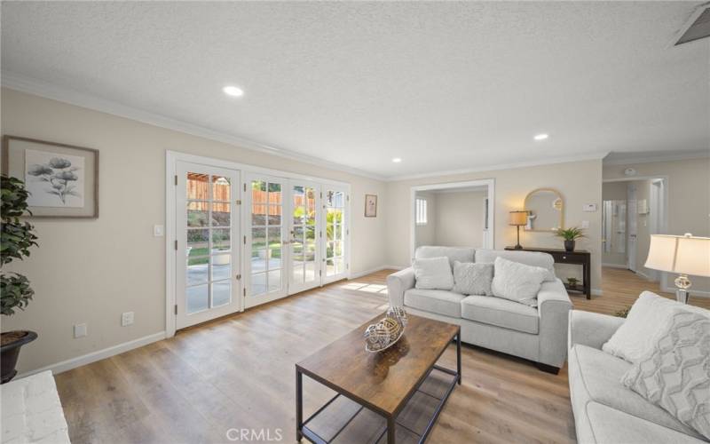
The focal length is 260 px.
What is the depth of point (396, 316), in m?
1.913
